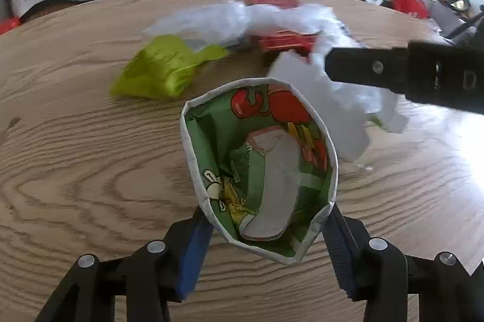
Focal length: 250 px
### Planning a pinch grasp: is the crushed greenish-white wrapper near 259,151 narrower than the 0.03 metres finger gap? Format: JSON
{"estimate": false}

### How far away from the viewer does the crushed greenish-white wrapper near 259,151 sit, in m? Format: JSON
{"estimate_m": 0.121}

